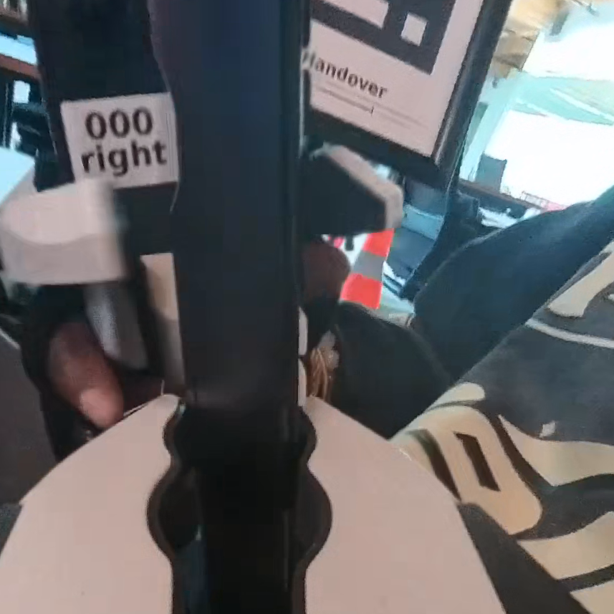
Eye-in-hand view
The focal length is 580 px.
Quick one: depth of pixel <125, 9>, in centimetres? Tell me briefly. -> Pixel <125, 9> sits 21.4 cm from the camera.
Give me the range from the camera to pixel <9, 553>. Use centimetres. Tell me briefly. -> The range from the camera to pixel <9, 553> is 7.4 cm.
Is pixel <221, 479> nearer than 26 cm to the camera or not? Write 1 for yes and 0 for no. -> 1
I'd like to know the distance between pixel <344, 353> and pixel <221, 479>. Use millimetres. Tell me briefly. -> The straight-line distance between pixel <344, 353> and pixel <221, 479> is 223 mm.
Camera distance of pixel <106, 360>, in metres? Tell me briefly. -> The estimated depth of pixel <106, 360> from the camera is 0.158 m.
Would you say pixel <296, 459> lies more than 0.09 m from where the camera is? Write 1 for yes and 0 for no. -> 1
